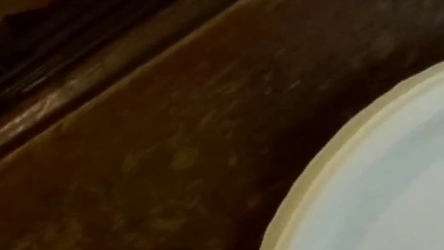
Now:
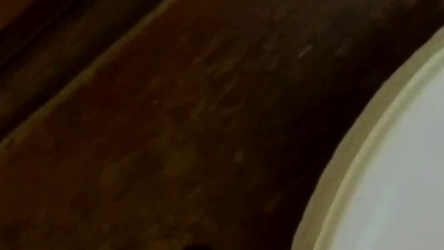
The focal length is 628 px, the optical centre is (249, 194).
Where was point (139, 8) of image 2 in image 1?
[169, 37]
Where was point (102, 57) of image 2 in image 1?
[136, 72]
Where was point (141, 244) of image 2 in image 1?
[147, 218]
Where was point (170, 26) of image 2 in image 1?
[191, 54]
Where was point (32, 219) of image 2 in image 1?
[66, 188]
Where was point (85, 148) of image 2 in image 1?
[114, 139]
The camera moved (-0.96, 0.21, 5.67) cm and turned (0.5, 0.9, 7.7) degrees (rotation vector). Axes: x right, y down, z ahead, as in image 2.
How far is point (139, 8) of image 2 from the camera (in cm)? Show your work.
Match in image 1: (169, 37)
Lens distortion: small
Corrected for the turn = (169, 37) rotated by (-0.5, -0.9, -7.7) degrees = (139, 55)
Disparity in y = 55 − 8 = 47 px
Pixels from centre = 55 − 194 = -139 px
Depth = (focal length × move down − pixels from centre × move ahead) / disparity = (628 × 0.21 − (-139) × 5.67) / 47 = (131.88 − (-788.13)) / 47 = 920.01 / 47 = 19.6 cm
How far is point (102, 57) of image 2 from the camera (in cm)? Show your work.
Match in image 1: (136, 72)
Lens distortion: small
Corrected for the turn = (136, 72) rotated by (-0.5, -0.9, -7.7) degrees = (111, 94)
Disparity in y = 94 − 57 = 37 px
Pixels from centre = 94 − 194 = -100 px
Depth = (focal length × move down − pixels from centre × move ahead) / disparity = (628 × 0.21 − (-100) × 5.67) / 37 = (131.88 − (-567)) / 37 = 698.88 / 37 = 18.9 cm
